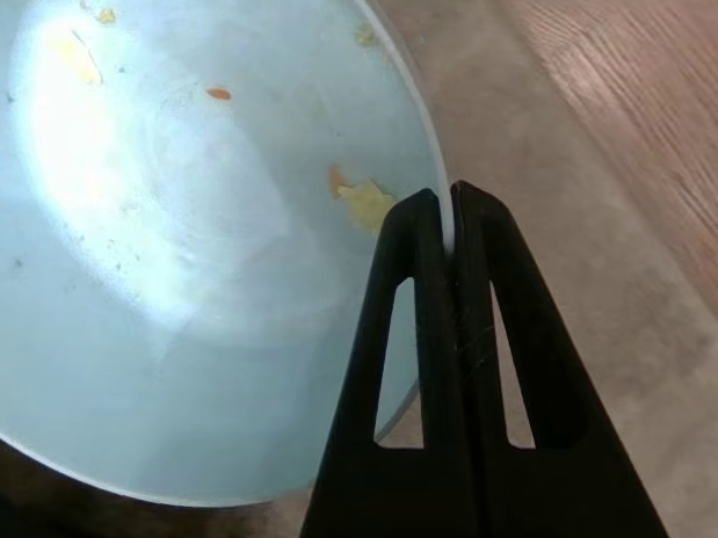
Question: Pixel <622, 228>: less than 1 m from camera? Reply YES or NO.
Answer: YES

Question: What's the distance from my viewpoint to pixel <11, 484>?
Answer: Looks like 0.660 m.

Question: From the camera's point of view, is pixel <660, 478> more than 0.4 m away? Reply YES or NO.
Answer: YES

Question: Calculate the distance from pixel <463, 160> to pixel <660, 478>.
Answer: About 0.361 m, straight-line.

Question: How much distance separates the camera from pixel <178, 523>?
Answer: I'd say 0.682 m.

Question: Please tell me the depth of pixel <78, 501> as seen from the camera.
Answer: That's 0.673 m.

